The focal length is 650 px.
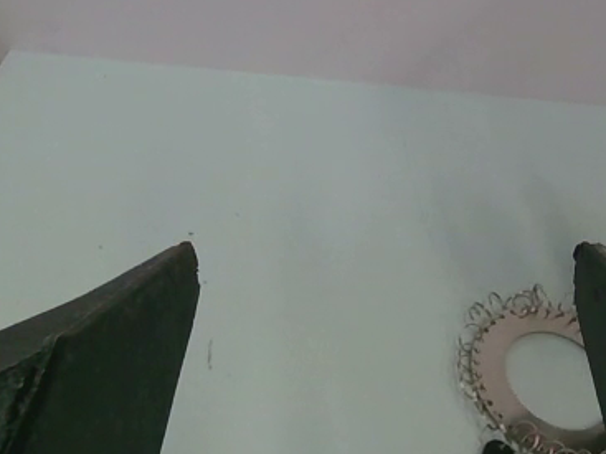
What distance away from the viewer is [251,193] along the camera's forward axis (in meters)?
0.61

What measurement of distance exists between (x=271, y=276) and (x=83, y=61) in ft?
1.19

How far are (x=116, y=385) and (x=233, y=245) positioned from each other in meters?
0.45

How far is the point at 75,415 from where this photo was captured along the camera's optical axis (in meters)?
0.10

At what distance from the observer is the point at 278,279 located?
0.54 metres

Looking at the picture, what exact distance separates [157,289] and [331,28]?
2.067ft

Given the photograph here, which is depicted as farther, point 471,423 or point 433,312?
point 433,312

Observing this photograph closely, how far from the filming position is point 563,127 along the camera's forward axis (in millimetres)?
740

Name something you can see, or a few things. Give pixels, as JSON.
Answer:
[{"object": "keyring", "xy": [491, 377]}]

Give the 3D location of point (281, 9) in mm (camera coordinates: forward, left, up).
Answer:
(695, 23, 237)

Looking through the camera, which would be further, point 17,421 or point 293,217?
point 293,217

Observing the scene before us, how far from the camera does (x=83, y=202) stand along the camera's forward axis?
58.0cm

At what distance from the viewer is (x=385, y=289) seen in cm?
53.8

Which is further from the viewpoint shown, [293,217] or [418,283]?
[293,217]

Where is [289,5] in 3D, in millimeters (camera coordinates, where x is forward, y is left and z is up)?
(691, 14, 239)

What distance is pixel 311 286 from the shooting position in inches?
21.06

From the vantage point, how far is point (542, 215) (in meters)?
0.62
